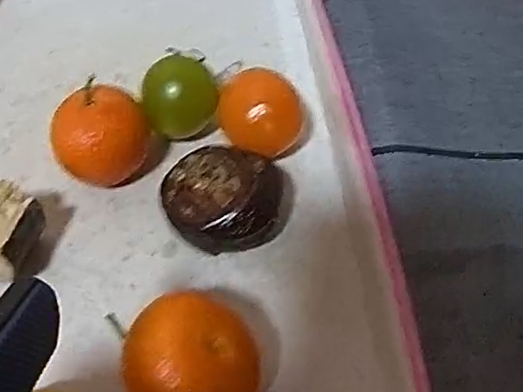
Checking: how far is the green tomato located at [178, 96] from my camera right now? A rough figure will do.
Somewhere near 8 inches.
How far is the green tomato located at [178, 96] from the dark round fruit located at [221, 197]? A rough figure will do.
Around 2 inches.
